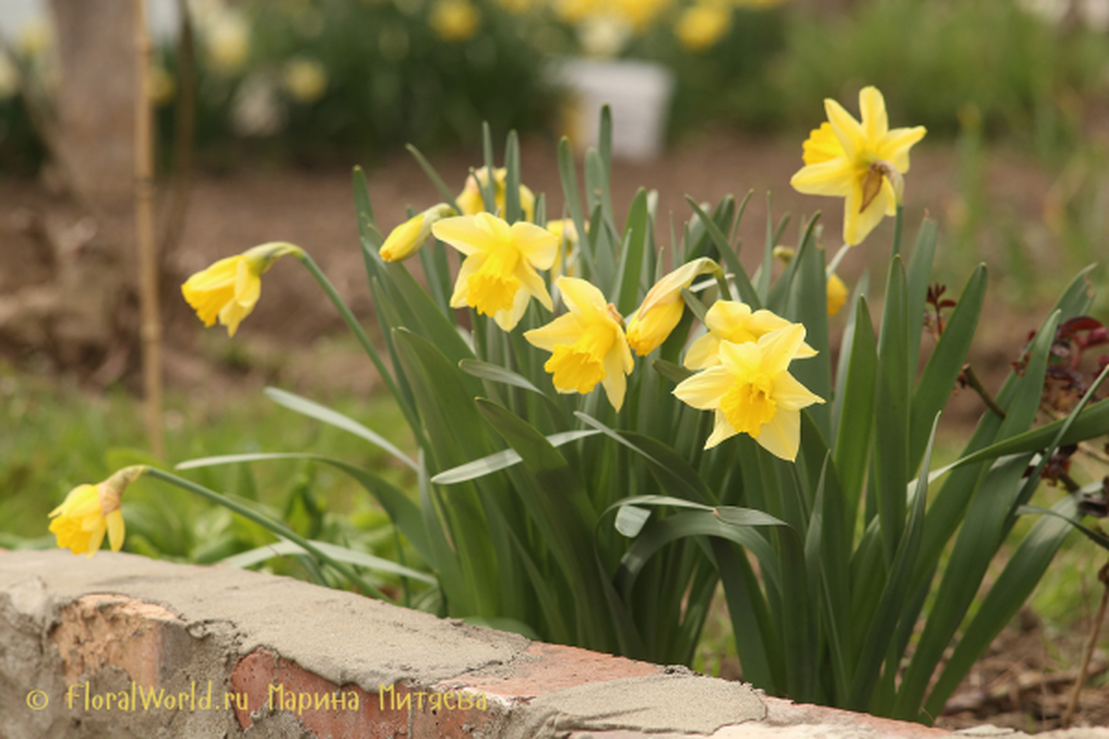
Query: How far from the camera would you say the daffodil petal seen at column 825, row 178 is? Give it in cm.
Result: 91.0 cm.
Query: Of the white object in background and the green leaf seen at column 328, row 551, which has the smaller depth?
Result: The green leaf.
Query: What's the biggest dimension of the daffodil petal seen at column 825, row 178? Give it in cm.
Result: 3.6 cm.
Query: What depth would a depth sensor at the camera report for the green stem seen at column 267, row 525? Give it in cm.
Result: 96.6 cm.
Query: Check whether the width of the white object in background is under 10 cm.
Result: No.
